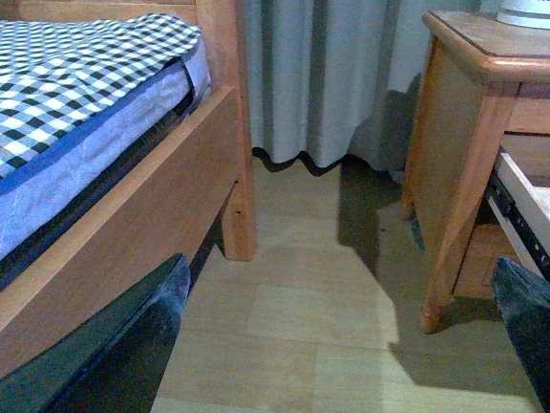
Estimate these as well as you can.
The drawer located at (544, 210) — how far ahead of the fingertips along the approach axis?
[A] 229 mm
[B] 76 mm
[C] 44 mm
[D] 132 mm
A
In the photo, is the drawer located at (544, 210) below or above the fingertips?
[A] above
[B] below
A
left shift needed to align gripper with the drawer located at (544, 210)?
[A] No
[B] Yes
A
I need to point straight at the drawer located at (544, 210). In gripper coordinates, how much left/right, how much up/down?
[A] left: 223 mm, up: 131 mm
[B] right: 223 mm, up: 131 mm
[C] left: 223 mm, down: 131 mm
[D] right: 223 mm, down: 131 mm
D
